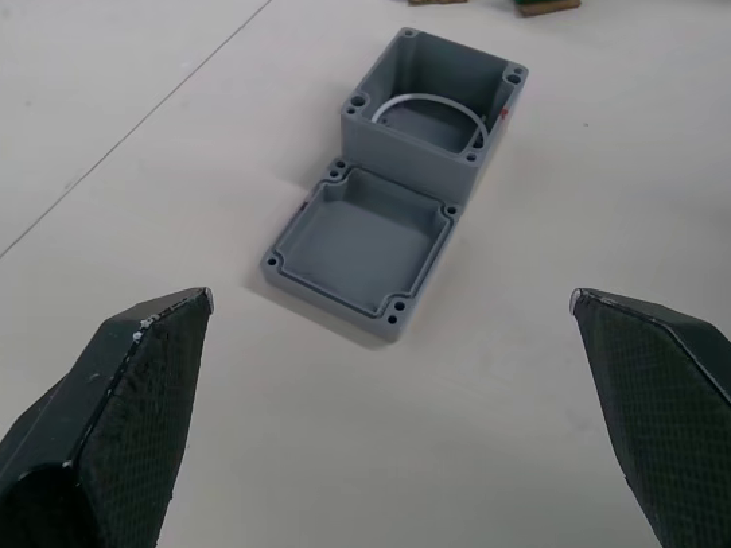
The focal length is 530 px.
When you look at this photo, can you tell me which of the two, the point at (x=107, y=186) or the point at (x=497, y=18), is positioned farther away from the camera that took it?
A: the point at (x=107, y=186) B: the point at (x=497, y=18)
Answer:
B
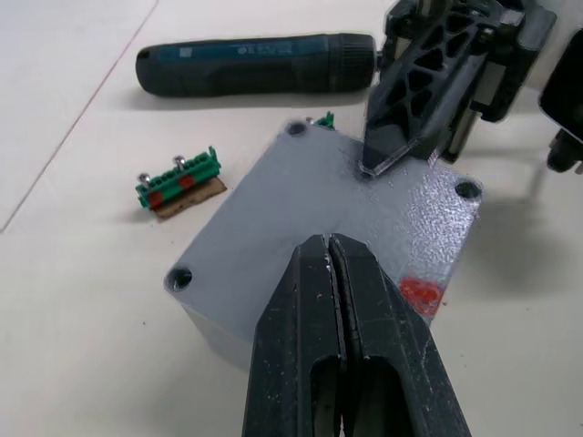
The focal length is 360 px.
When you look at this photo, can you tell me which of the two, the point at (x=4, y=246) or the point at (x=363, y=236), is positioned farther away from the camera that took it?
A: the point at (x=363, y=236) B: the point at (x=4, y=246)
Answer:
B
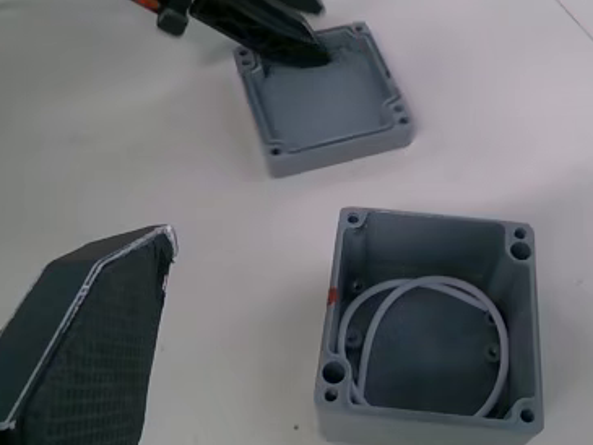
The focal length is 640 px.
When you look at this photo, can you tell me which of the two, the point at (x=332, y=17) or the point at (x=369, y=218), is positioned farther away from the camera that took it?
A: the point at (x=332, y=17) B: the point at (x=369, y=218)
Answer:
A
